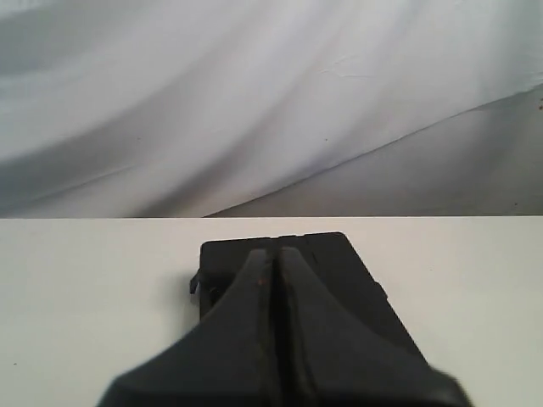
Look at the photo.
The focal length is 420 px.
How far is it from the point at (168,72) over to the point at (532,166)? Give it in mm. Approximately 895 mm.
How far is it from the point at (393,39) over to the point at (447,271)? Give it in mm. Approximately 530 mm.
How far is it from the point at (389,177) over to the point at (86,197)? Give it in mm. Approximately 741 mm.
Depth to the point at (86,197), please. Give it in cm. The depth is 101.4 cm.
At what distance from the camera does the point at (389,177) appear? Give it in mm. 1040 mm, roughly.
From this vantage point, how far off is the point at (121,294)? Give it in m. Looks like 0.569 m.
